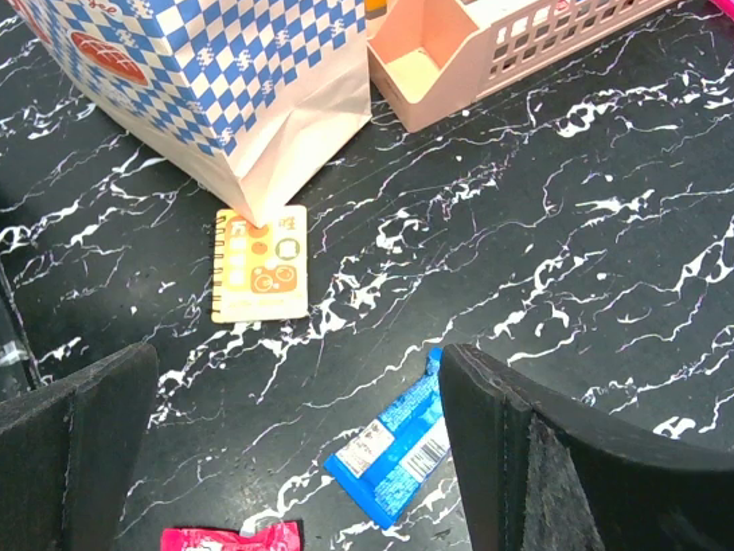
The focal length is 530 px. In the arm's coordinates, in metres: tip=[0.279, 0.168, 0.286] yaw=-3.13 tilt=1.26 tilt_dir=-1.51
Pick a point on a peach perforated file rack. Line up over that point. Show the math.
Peach perforated file rack: pixel (424, 39)
Going straight down, the gripper lands at: (359, 446)
Error right in the image ≈ 0.074 m
Error up in the image ≈ 0.368 m
Image right, in the arm's axes = (cos(yaw), sin(yaw)) = (cos(-3.13), sin(-3.13)) = (-1.000, -0.012)
Image up, in the arm's axes = (-sin(yaw), cos(yaw)) = (0.012, -1.000)
Move = error right × image right + error up × image up = 0.074 × (-1.000, -0.012) + 0.368 × (0.012, -1.000) = (-0.070, -0.369) m
New position = tip + move = (0.279, 0.168) + (-0.070, -0.369) = (0.209, -0.201) m
Length of the move = √((-0.070)² + (-0.369)²) = 0.376 m
Lined up before the move (within 0.02 m)? 0.376 ≥ 0.02, so no
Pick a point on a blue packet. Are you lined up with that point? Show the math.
Blue packet: pixel (385, 464)
Going straight down, the gripper lands at: (359, 446)
Error right in the image ≈ 0.018 m
Error up in the image ≈ -0.013 m
Image right, in the arm's axes = (cos(yaw), sin(yaw)) = (cos(-3.13), sin(-3.13)) = (-1.000, -0.012)
Image up, in the arm's axes = (-sin(yaw), cos(yaw)) = (0.012, -1.000)
Move = error right × image right + error up × image up = 0.018 × (-1.000, -0.012) + (-0.013) × (0.012, -1.000) = (-0.018, 0.013) m
New position = tip + move = (0.279, 0.168) + (-0.018, 0.013) = (0.261, 0.181) m
Length of the move = √((-0.018)² + 0.013²) = 0.022 m
Lined up (within 0.02 m)? 0.022 ≥ 0.02, so no
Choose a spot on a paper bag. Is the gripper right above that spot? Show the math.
Paper bag: pixel (233, 67)
Going straight down, the gripper lands at: (359, 446)
Error right in the image ≈ -0.062 m
Error up in the image ≈ 0.211 m
Image right, in the arm's axes = (cos(yaw), sin(yaw)) = (cos(-3.13), sin(-3.13)) = (-1.000, -0.012)
Image up, in the arm's axes = (-sin(yaw), cos(yaw)) = (0.012, -1.000)
Move = error right × image right + error up × image up = -0.062 × (-1.000, -0.012) + 0.211 × (0.012, -1.000) = (0.065, -0.210) m
New position = tip + move = (0.279, 0.168) + (0.065, -0.210) = (0.344, -0.042) m
Length of the move = √(0.065² + (-0.210)²) = 0.220 m
Lined up (within 0.02 m)? 0.220 ≥ 0.02, so no
